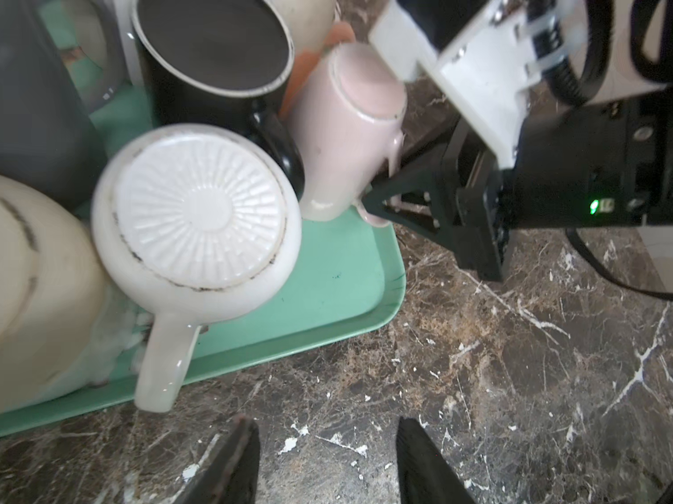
### Which direction, right or left, gets the black mug at pixel x=214, y=41 over to the green tray at pixel x=343, y=286?
Right.

### Horizontal direction for moving the pink mug at pixel x=348, y=139 to the black mug at pixel x=214, y=41? (left/right)
Left.

### Measured from the black mug at pixel x=214, y=41, is the pink mug at pixel x=348, y=139 up or down in the camera frame?
Down.

### Would moving right or moving left take the gripper away from the white mug at pixel x=201, y=208?
Right.

### To be at the green tray at pixel x=343, y=286, must the black mug at pixel x=214, y=41 go farther from the camera or closer to it?
Farther.

### Does pushing the gripper 0.31m ahead make its fingertips overshoot the pink mug at pixel x=348, y=139?
Yes.

